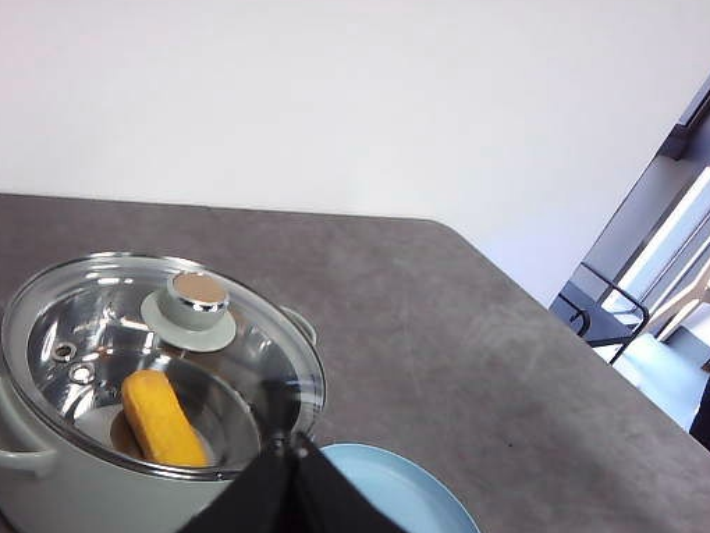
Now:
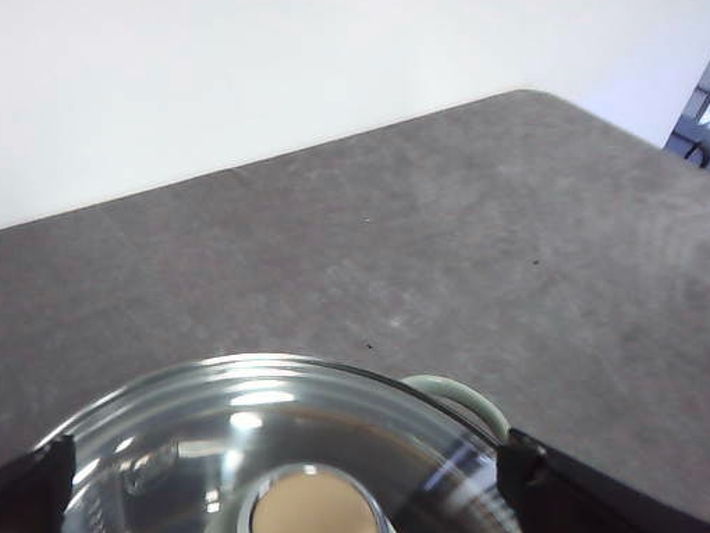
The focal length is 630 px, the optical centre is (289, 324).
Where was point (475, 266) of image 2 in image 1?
[353, 306]
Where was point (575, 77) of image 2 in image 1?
[475, 225]
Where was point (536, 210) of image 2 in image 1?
[408, 290]
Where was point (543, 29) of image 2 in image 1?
[452, 183]
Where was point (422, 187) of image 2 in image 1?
[336, 254]
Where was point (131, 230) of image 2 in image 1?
[129, 220]
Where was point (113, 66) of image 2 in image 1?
[150, 114]
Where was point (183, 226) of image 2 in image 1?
[164, 227]
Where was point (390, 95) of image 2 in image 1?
[332, 193]
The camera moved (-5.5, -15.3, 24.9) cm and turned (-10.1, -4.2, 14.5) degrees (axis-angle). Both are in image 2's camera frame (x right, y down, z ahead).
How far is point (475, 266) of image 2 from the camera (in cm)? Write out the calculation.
Match in image 1: (353, 306)
Lens distortion: small
Without the rotation = (353, 306) rotated by (10.1, 4.2, -14.5) degrees = (381, 171)
Shift in y = 171 − 266 = -95 px
Pixels from centre = 171 − 324 = -153 px
Depth = (focal length × move down − pixels from centre × move ahead) ÷ shift = (630 × (-15.3) − (-153) × 24.9) ÷ (-95) = (-9639 − (-3809.7)) ÷ (-95) = -5829.3 ÷ (-95) = 61.4 cm
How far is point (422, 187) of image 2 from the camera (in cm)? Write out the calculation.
Match in image 1: (336, 254)
Lens distortion: small
Without the rotation = (336, 254) rotated by (10.1, 4.2, -14.5) degrees = (351, 122)
Shift in x = 351 − 422 = -71 px
Pixels from centre = 351 − 289 = 62 px
Depth = (focal length × move right − pixels from centre × move ahead) ÷ shift = (630 × (-5.5) − 62 × 24.9) ÷ (-71) = (-3465 − 1543.8) ÷ (-71) = -5008.8 ÷ (-71) = 70.5 cm
